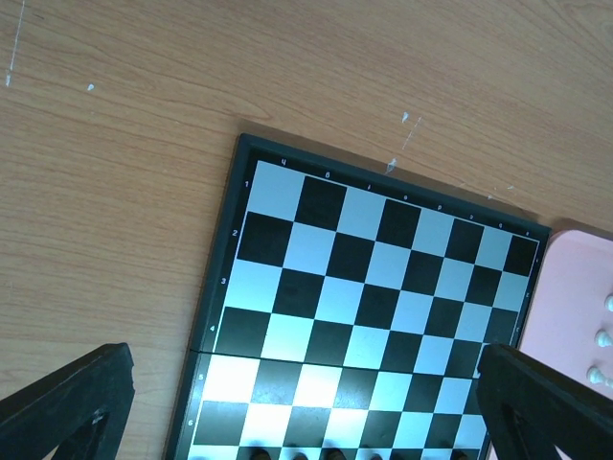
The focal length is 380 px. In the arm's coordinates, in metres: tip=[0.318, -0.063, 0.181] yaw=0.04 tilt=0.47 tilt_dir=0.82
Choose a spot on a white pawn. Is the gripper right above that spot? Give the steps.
White pawn: at (603, 339)
Where the gripper would land: (224, 261)
Error right in the image ≈ 0.383 m
Error up in the image ≈ -0.109 m
Image right, in the arm's axes = (cos(yaw), sin(yaw)) = (cos(0.04), sin(0.04)) = (0.999, 0.040)
Image up, in the arm's axes = (-sin(yaw), cos(yaw)) = (-0.040, 0.999)
Move = error right × image right + error up × image up = 0.383 × (0.999, 0.040) + (-0.109) × (-0.040, 0.999) = (0.387, -0.094) m
Target = tip + move = (0.318, -0.063) + (0.387, -0.094) = (0.705, -0.157) m
Distance to move = √(0.387² + (-0.094)²) = 0.398 m
Lined up (within 0.02 m)? 0.398 ≥ 0.02, so no
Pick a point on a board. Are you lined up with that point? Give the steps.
Board: at (360, 287)
Where the gripper would land: (224, 261)
Error right in the image ≈ 0.096 m
Error up in the image ≈ -0.025 m
Image right, in the arm's axes = (cos(yaw), sin(yaw)) = (cos(0.04), sin(0.04)) = (0.999, 0.040)
Image up, in the arm's axes = (-sin(yaw), cos(yaw)) = (-0.040, 0.999)
Move = error right × image right + error up × image up = 0.096 × (0.999, 0.040) + (-0.025) × (-0.040, 0.999) = (0.097, -0.021) m
Target = tip + move = (0.318, -0.063) + (0.097, -0.021) = (0.415, -0.084) m
Distance to move = √(0.097² + (-0.021)²) = 0.099 m
Lined up (within 0.02 m)? 0.099 ≥ 0.02, so no
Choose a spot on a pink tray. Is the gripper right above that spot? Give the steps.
Pink tray: at (567, 313)
Where the gripper would land: (224, 261)
Error right in the image ≈ 0.332 m
Error up in the image ≈ -0.076 m
Image right, in the arm's axes = (cos(yaw), sin(yaw)) = (cos(0.04), sin(0.04)) = (0.999, 0.040)
Image up, in the arm's axes = (-sin(yaw), cos(yaw)) = (-0.040, 0.999)
Move = error right × image right + error up × image up = 0.332 × (0.999, 0.040) + (-0.076) × (-0.040, 0.999) = (0.335, -0.063) m
Target = tip + move = (0.318, -0.063) + (0.335, -0.063) = (0.653, -0.126) m
Distance to move = √(0.335² + (-0.063)²) = 0.341 m
Lined up (within 0.02 m)? 0.341 ≥ 0.02, so no
